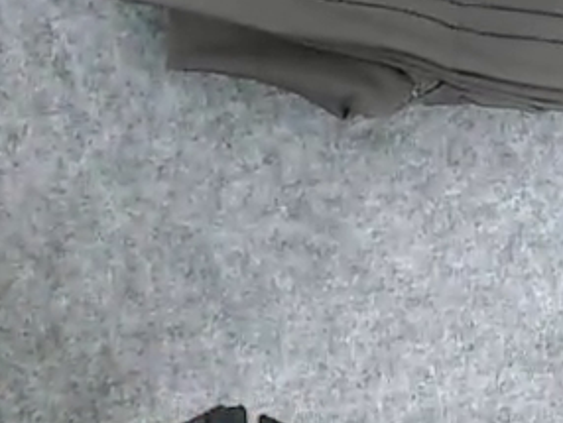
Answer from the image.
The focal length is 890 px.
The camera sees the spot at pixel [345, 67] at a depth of 23.2 centimeters.
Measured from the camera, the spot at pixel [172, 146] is 24.7 centimeters away.
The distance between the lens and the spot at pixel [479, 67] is 22.9 centimeters.
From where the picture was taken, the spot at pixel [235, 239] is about 25.4 centimeters away.
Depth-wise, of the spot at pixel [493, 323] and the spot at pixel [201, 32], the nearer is the spot at pixel [201, 32].
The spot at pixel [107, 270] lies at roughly 24.8 centimeters from the camera.
